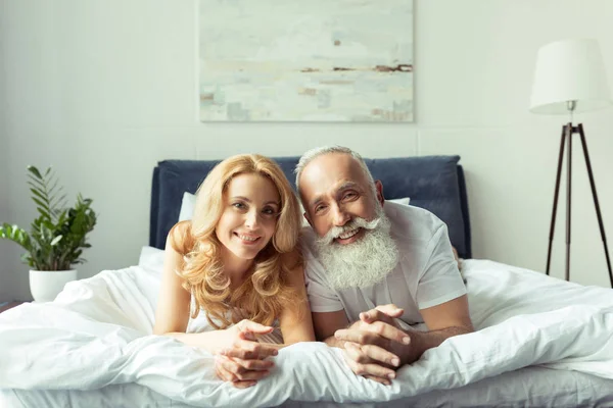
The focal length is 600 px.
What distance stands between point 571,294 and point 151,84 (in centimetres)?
259

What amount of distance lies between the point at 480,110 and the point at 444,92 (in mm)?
251

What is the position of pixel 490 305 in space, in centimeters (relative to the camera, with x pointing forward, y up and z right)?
(208, -35, 64)

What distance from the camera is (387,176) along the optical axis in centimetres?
332

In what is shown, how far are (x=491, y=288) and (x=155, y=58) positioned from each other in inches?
93.6

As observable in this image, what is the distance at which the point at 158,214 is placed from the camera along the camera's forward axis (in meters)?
3.29

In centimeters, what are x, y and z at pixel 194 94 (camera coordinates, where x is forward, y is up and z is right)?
(361, 66, -67)

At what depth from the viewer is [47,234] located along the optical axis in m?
2.96

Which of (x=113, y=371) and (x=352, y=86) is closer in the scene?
(x=113, y=371)

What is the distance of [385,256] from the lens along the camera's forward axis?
174 cm

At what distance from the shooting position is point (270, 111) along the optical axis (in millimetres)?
3598

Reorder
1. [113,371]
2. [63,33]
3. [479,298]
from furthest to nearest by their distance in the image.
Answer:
[63,33]
[479,298]
[113,371]

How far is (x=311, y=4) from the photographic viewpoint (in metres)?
3.59

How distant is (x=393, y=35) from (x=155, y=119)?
1.52 meters

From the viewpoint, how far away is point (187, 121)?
11.8ft

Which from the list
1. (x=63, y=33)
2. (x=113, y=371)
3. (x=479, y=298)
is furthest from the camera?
(x=63, y=33)

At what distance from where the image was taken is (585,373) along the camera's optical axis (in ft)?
4.63

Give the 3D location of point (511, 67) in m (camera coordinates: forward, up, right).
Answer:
(3.71, 0.84, 1.27)

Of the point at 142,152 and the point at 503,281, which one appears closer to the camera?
the point at 503,281

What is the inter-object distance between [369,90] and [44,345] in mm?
2661

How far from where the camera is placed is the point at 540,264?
374 cm

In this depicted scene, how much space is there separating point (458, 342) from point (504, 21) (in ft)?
9.28

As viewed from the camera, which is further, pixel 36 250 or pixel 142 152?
pixel 142 152
